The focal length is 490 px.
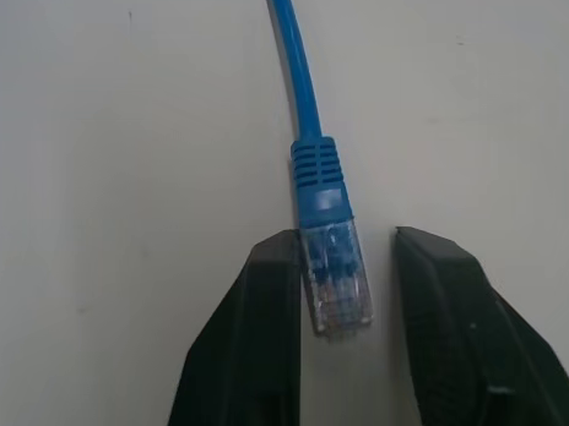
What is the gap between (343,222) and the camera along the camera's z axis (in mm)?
96

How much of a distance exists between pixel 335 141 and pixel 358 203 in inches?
0.59

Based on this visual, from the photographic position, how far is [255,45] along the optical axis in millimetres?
114

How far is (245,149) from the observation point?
0.11 meters

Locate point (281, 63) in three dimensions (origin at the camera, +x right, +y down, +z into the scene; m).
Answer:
(-0.001, -0.035, 0.112)

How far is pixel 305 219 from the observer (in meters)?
0.10

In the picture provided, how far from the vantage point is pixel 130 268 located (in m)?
0.10

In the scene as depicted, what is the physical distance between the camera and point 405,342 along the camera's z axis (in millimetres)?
94

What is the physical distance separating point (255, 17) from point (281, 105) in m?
0.03

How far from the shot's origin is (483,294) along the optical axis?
2.75 inches

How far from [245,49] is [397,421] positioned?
8.7 cm

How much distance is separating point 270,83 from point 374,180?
0.108 feet

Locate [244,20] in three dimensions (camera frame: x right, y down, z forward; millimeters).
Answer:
(-10, -47, 116)

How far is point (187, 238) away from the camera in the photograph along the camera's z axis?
103mm
